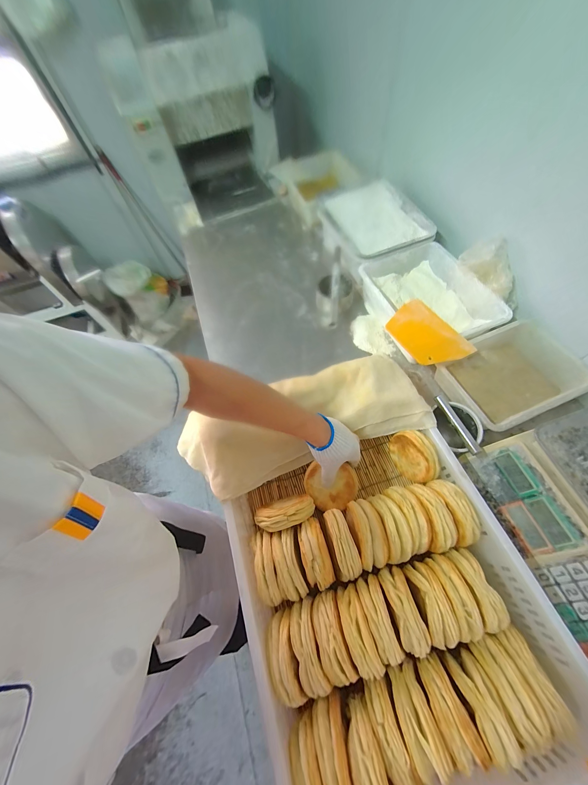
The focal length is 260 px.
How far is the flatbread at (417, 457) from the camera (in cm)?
50.6
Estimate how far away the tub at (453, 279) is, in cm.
72.8
